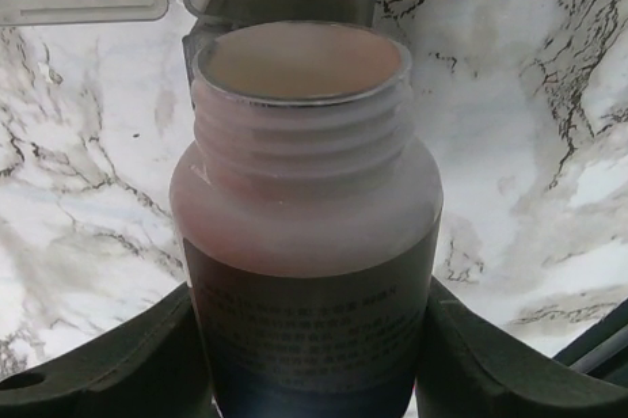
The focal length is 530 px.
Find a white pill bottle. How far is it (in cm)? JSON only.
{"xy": [307, 185], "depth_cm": 8.1}
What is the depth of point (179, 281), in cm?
23.7
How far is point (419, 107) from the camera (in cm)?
14.9
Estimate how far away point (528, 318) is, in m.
0.234
